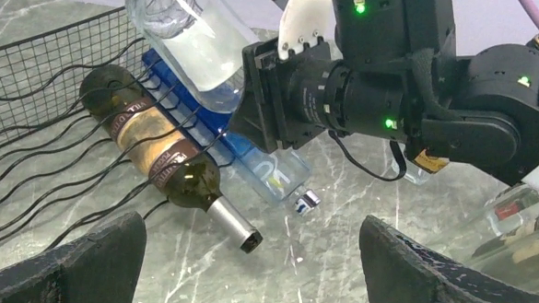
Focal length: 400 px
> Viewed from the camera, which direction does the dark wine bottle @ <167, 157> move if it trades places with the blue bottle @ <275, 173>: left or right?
Right
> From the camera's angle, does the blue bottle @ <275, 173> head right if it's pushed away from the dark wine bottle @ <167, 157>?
Yes
